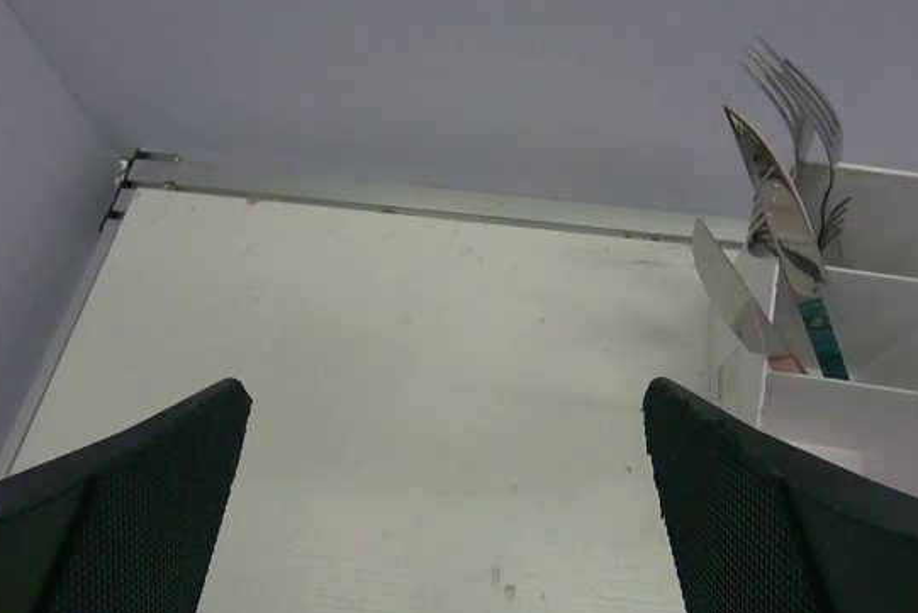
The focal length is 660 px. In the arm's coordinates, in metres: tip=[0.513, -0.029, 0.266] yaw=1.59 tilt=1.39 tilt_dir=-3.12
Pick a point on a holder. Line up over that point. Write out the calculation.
Holder: at (917, 323)
Going straight down, the gripper lands at: (462, 599)
Gap right in the image ≈ 0.239 m
Gap up in the image ≈ 0.117 m
Image right, in the arm's axes = (cos(yaw), sin(yaw)) = (cos(1.59), sin(1.59)) = (-0.019, 1.000)
Image up, in the arm's axes = (-sin(yaw), cos(yaw)) = (-1.000, -0.019)
Move = gap right × image right + gap up × image up = 0.239 × (-0.019, 1.000) + 0.117 × (-1.000, -0.019) = (-0.122, 0.237) m
Goal = tip + move = (0.513, -0.029) + (-0.122, 0.237) = (0.391, 0.208) m
Length of the move = √((-0.122)² + 0.237²) = 0.267 m
Lined up to begin with (within 0.02 m)? 0.267 ≥ 0.02, so no
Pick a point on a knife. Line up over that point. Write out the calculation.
Knife: at (728, 292)
Going straight down, the gripper lands at: (462, 599)
Gap right in the image ≈ 0.115 m
Gap up in the image ≈ 0.096 m
Image right, in the arm's axes = (cos(yaw), sin(yaw)) = (cos(1.59), sin(1.59)) = (-0.019, 1.000)
Image up, in the arm's axes = (-sin(yaw), cos(yaw)) = (-1.000, -0.019)
Move = gap right × image right + gap up × image up = 0.115 × (-0.019, 1.000) + 0.096 × (-1.000, -0.019) = (-0.098, 0.113) m
Goal = tip + move = (0.513, -0.029) + (-0.098, 0.113) = (0.415, 0.084) m
Length of the move = √((-0.098)² + 0.113²) = 0.150 m
Lined up to begin with (within 0.02 m)? 0.150 ≥ 0.02, so no
